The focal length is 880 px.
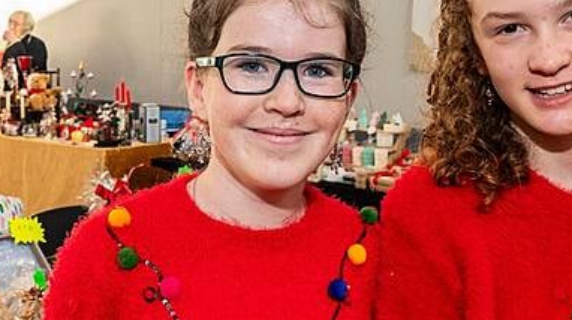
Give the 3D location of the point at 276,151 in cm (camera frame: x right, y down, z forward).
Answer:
(-1, -1, 114)

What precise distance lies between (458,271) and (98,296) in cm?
47

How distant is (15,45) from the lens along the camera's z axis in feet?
22.6

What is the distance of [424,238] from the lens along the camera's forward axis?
1179mm

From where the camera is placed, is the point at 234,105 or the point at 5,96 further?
the point at 5,96

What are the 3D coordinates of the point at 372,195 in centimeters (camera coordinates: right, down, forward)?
(43, 17, 437)

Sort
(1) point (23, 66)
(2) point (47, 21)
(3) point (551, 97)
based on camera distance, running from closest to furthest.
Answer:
1. (3) point (551, 97)
2. (1) point (23, 66)
3. (2) point (47, 21)

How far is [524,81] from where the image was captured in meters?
1.12

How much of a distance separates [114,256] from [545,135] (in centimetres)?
60

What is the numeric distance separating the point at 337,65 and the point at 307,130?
96 mm

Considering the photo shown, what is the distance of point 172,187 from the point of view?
4.07 ft

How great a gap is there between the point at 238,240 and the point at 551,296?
1.37 ft

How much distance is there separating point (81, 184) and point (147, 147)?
0.48 metres

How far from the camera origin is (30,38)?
22.6 feet

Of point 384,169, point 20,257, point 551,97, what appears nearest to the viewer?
point 551,97

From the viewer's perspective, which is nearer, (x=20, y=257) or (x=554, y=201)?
(x=554, y=201)

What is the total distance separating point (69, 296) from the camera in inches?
44.8

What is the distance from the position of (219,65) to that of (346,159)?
12.0ft

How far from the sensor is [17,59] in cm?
660

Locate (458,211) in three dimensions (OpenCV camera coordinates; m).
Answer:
(0.23, 0.07, 1.18)

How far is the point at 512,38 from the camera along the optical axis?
3.70ft

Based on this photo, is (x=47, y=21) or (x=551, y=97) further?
(x=47, y=21)

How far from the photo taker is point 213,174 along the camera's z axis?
4.02ft
